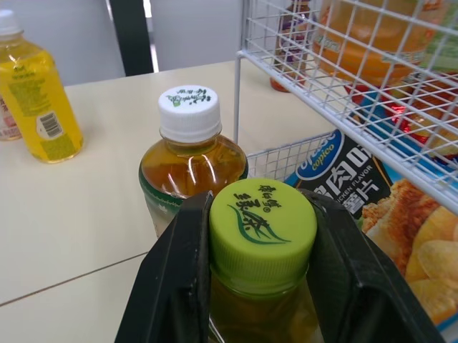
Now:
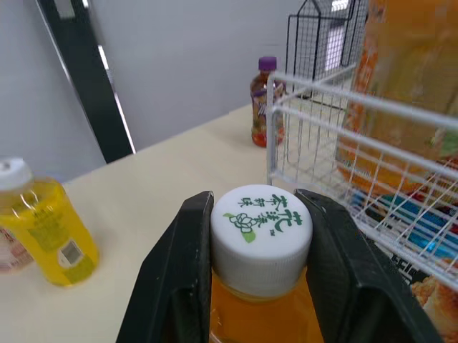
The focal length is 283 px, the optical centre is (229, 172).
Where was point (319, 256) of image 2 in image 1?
on the gripper
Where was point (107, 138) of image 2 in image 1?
[132, 59]
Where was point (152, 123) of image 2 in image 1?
[179, 55]
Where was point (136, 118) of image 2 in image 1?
[164, 46]
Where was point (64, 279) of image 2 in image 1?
[42, 151]
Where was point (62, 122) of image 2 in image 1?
[90, 31]
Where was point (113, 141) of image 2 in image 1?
[137, 63]
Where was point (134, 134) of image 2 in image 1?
[160, 62]
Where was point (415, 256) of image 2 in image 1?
[351, 124]
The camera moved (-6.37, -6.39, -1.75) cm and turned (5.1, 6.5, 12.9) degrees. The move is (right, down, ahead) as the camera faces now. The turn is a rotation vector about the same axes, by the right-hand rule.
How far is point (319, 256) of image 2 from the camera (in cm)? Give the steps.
In image 1: it moves with the camera, so can't triangulate
Depth ~ 7.4 cm
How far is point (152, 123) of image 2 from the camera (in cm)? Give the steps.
In image 1: (179, 55)
Lens distortion: small
Corrected for the turn = (179, 55) rotated by (-5.1, -6.5, -12.9) degrees = (125, 98)
Shift in x = 125 - 152 = -27 px
Pixels from centre = 125 - 229 = -104 px
Depth = (focal length * move right - pixels from centre * move ahead) / shift = (283 * (-6.37) - (-104) * (-1.75)) / (-27) = (-1802.71 - 182) / (-27) = -1984.71 / (-27) = 73.5 cm
